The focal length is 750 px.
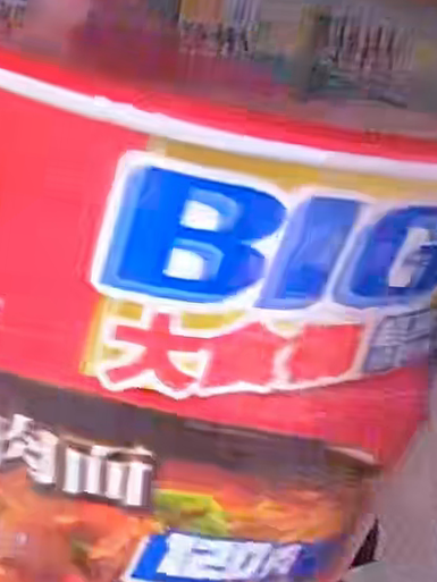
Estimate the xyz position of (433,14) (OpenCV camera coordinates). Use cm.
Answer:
(21.9, -28.2, 74.2)

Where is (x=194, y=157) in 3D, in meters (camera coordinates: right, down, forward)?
(-0.003, -0.016, 0.088)

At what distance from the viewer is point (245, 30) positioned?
0.736 metres

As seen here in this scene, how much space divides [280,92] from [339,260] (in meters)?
0.726

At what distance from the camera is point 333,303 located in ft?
0.340

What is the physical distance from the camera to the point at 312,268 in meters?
0.098

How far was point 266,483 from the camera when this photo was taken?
0.123 meters

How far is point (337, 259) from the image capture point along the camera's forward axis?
0.098m

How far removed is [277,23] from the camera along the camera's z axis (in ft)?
2.442

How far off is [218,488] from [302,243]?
0.152 ft

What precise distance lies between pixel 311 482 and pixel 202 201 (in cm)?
5.7

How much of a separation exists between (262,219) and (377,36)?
28.78 inches

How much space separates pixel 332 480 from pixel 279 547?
0.017m

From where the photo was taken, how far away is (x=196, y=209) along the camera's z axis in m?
0.092

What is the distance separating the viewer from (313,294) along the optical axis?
0.332 feet

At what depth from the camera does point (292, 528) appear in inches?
5.25

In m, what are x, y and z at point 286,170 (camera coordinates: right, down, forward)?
(0.008, -0.015, 0.091)

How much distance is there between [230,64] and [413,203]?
0.696 meters
